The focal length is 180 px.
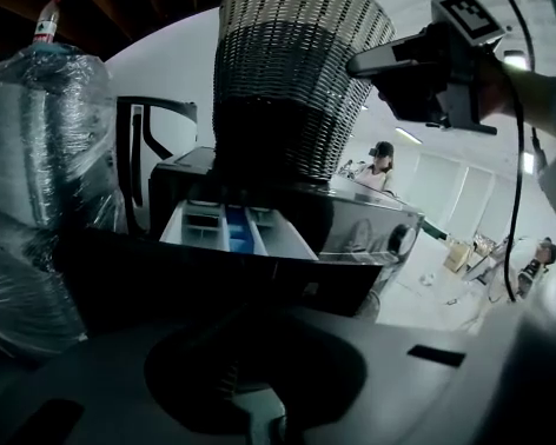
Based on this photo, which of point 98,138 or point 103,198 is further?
point 103,198

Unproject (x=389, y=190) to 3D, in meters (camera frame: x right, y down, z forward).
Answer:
(1.009, -0.275, 1.507)

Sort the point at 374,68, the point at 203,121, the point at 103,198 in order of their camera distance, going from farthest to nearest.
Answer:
the point at 203,121, the point at 103,198, the point at 374,68

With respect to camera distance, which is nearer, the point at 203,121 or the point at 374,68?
the point at 374,68

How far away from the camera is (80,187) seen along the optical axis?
0.917 ft

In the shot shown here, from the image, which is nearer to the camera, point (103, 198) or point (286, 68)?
point (286, 68)

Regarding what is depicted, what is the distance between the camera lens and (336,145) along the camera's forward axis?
0.367 meters

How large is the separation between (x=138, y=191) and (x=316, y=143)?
1070mm

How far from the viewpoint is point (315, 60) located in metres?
0.251

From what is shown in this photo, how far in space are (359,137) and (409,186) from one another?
215.5 centimetres

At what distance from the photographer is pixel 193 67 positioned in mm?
1016

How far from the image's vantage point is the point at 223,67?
0.951ft

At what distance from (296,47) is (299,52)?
11 millimetres

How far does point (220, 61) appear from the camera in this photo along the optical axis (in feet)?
0.957

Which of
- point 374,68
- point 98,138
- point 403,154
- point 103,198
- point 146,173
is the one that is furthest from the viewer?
point 403,154

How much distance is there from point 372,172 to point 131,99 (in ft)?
6.567

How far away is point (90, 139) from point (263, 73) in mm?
460

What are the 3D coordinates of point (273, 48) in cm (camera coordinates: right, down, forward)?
(0.6, -30.9, 23.8)

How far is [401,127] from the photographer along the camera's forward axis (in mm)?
3565

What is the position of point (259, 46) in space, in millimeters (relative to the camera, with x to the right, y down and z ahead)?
(-19, -322, 239)

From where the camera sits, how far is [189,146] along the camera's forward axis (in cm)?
95.4

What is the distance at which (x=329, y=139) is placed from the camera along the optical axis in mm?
342

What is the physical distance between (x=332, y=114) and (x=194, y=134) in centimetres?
96.3
